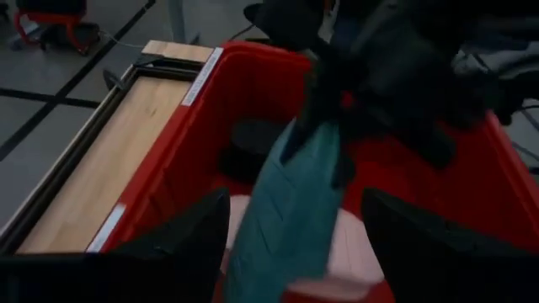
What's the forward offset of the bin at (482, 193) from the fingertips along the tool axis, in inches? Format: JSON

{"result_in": 9.1}

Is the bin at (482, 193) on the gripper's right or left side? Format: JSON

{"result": "right"}

